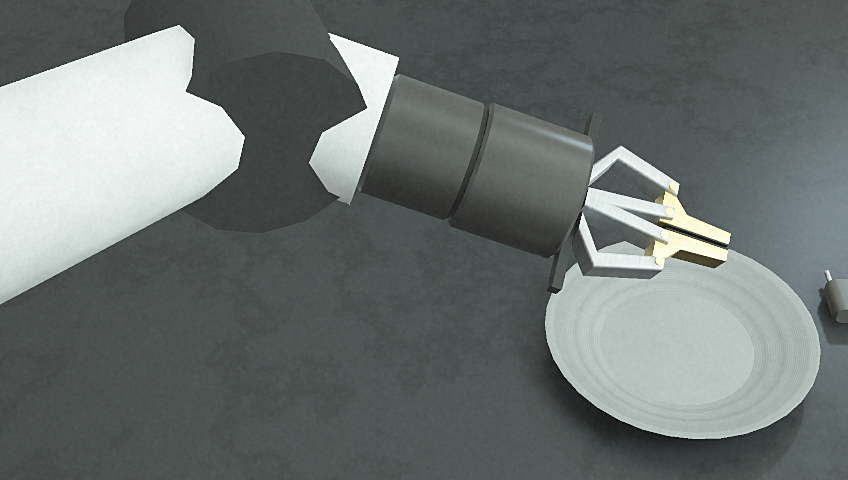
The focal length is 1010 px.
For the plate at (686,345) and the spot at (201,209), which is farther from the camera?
The plate at (686,345)

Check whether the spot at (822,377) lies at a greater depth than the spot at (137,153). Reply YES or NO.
YES

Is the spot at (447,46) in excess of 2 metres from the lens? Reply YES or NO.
NO

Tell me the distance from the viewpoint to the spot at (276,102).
About 0.456 metres

